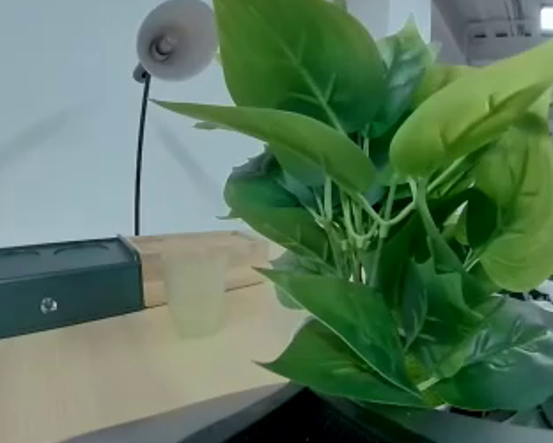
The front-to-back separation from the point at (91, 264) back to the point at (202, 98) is 550 millimetres.
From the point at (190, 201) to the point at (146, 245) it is 499 millimetres.
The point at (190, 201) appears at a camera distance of 871 millimetres.
